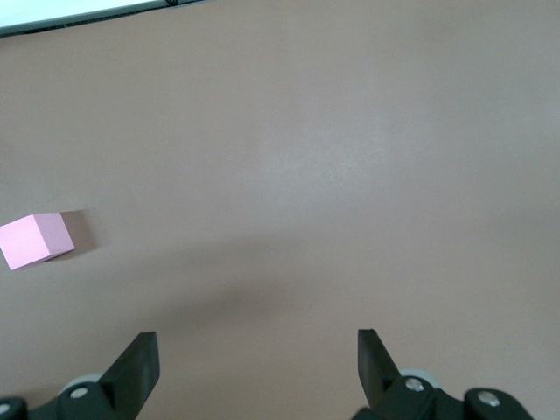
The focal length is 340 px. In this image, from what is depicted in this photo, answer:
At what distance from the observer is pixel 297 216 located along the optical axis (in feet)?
1.75

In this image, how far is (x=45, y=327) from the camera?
53.0 centimetres

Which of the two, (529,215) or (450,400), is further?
(529,215)

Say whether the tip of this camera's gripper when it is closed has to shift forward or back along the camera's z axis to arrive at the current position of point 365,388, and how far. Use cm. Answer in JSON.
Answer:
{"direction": "back", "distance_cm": 2.7}

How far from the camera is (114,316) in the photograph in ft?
1.75

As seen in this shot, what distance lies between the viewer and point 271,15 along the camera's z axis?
0.53m

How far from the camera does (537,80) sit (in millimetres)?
536

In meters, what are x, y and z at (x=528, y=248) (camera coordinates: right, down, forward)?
(0.398, 0.059, 0.542)

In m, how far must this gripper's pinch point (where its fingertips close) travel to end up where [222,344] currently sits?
0.41

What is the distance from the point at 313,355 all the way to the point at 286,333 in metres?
0.06

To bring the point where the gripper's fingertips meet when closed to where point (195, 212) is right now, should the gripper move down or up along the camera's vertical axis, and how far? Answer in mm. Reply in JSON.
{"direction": "up", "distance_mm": 59}

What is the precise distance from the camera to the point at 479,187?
53.9cm

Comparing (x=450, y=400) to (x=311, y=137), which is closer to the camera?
(x=450, y=400)

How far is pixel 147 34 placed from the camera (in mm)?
525

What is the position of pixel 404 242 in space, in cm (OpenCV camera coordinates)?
(19.5, 5.0, 53.9)

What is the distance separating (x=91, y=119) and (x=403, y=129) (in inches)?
19.33

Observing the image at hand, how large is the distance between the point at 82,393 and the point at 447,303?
55.6cm

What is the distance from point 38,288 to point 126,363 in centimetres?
53.0

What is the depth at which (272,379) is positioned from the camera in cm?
53.9

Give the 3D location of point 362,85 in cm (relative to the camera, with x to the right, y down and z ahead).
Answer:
(12.7, -19.9, 53.2)

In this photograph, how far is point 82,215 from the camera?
1.732ft

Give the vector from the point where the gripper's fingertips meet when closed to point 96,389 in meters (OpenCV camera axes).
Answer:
(-0.047, -0.004, -0.059)

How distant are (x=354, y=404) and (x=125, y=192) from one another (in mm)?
498

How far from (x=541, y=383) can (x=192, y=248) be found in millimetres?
606
